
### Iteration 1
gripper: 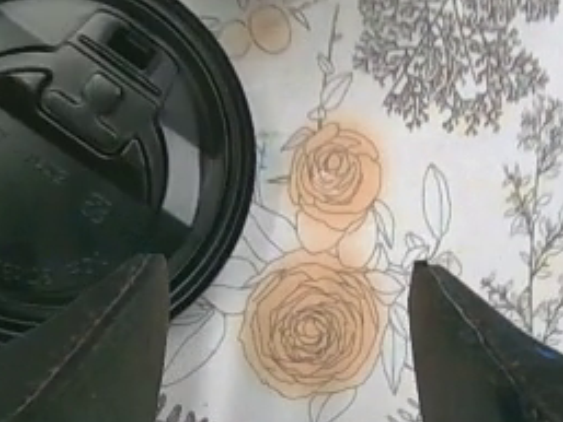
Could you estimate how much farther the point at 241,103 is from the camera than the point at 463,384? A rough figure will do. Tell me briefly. It's 0.10 metres deeper.
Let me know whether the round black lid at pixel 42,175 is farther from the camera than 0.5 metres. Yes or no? No
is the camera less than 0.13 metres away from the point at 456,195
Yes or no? No

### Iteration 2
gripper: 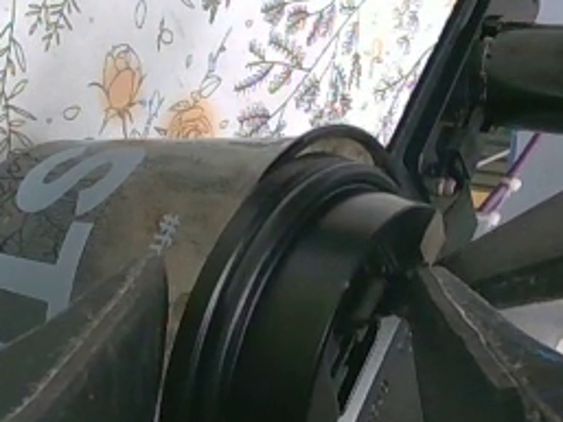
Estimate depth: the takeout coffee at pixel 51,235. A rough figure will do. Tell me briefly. The takeout coffee at pixel 51,235 sits about 0.18 metres away.
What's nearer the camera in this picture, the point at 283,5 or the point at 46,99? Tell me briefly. It's the point at 46,99.

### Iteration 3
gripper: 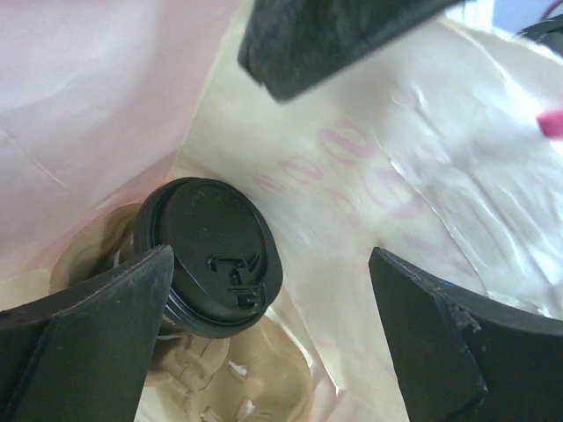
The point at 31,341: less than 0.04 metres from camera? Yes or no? No

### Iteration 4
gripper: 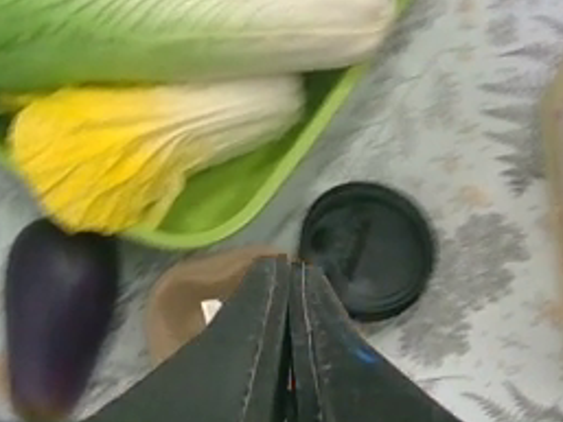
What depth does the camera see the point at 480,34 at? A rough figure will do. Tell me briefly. I'd say 0.64 metres.
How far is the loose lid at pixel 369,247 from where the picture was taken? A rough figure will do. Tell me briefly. 0.58 metres from the camera.
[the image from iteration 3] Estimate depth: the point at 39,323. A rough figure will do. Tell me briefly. Roughly 0.07 metres.
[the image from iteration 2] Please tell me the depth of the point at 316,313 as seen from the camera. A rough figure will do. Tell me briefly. Around 0.14 metres.
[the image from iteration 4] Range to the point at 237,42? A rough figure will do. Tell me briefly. The point at 237,42 sits about 0.51 metres away.
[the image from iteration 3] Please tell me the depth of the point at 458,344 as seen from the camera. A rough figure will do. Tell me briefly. That's 0.08 metres.
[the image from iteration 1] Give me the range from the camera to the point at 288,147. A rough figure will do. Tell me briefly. The point at 288,147 sits about 0.23 metres away.
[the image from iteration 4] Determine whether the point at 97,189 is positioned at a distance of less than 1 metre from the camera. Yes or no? Yes
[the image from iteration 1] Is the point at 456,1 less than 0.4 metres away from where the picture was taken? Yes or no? Yes
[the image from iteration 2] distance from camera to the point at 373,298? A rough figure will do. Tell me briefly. That's 0.15 metres.
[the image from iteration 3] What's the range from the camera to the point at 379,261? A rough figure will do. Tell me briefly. Around 0.14 metres.
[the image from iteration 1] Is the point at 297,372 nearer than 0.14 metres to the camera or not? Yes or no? No
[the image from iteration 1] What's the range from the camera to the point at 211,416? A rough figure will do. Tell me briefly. About 0.23 metres.
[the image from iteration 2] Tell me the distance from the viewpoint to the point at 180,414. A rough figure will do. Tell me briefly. That's 0.14 metres.
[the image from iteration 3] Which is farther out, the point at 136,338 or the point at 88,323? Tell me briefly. That's the point at 136,338.
